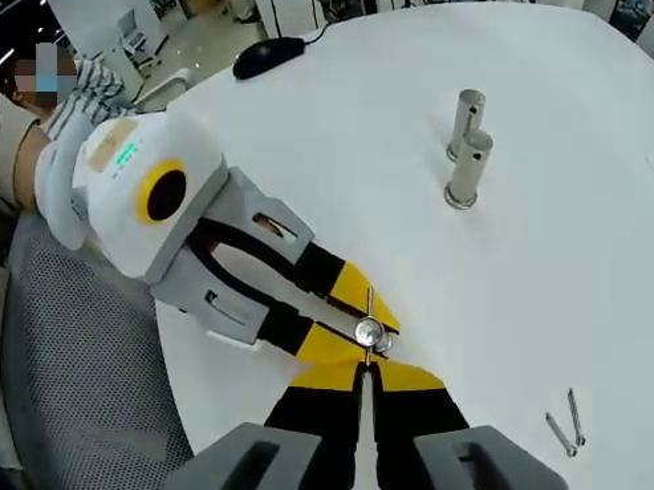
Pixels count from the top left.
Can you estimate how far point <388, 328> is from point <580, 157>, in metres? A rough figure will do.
0.25 metres
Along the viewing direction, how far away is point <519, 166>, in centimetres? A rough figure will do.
19 centimetres
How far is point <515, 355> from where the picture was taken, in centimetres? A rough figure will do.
14 centimetres
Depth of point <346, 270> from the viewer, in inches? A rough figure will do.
6 inches
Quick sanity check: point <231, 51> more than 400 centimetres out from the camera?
no
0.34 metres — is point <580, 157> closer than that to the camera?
yes
